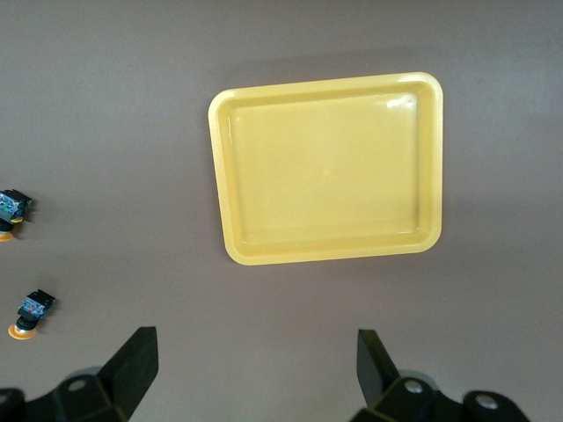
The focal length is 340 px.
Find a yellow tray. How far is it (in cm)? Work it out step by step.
Pixel: (326, 180)
Opposite edges: (217, 179), (442, 160)
Apparent size = √((442 - 217)² + (179 - 160)²) = 226 px
Physical size ≈ 33.0 cm
Depth = focal length · physical size / apparent size = 340 · 33.0 / 226 = 49.6 cm
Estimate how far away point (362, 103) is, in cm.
50.3
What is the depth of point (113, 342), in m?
0.601
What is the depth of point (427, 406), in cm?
9.6
